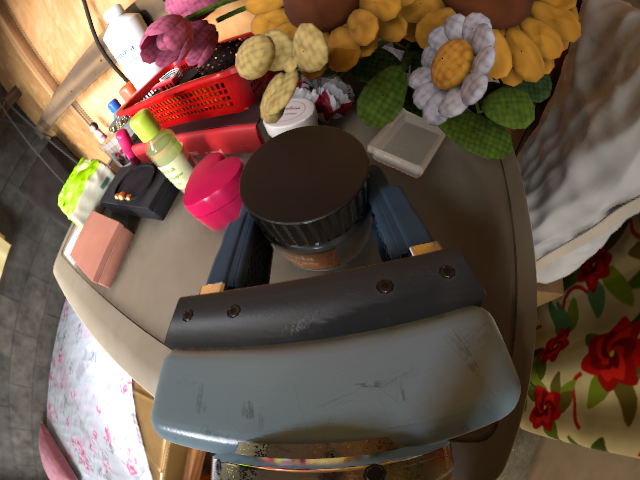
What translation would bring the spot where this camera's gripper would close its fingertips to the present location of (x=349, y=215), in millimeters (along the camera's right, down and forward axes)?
(16, 17, -47)

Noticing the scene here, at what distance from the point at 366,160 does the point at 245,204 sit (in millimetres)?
58

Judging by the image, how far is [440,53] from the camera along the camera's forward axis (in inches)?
3.07

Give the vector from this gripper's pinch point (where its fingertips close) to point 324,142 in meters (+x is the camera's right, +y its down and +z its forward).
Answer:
(0.005, -0.021, -0.037)

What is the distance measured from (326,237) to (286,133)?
6.2 cm

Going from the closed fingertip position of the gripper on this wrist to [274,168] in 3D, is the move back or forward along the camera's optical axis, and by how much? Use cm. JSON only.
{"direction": "back", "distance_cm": 3.9}

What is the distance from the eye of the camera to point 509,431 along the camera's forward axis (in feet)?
0.289

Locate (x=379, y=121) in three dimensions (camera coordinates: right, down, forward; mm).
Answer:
(39, -78, 144)

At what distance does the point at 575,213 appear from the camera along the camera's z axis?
0.499 ft

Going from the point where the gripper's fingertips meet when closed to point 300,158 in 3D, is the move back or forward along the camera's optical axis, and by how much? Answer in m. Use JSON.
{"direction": "back", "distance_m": 0.039}

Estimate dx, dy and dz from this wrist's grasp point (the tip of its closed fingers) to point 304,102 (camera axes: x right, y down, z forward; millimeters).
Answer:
(-11, -98, 46)

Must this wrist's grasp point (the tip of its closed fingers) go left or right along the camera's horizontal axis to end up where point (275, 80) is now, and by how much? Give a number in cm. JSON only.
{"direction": "left", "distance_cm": 2.1}

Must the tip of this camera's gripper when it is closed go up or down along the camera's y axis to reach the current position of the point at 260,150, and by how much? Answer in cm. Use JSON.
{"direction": "up", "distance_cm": 2.0}

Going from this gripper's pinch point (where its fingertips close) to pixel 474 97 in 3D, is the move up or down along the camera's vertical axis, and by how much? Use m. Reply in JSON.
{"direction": "up", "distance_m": 0.024}

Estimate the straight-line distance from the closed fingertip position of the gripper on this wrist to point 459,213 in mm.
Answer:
112

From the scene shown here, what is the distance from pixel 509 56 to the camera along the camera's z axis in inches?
3.31

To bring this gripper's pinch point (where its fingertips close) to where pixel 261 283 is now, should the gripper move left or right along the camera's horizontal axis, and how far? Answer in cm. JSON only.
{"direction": "left", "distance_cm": 2.6}

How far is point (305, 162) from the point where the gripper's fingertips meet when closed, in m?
0.042

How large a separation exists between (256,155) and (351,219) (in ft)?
0.197

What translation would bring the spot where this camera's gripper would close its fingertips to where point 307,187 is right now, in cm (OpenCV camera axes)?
(-0.2, 0.5, -4.8)
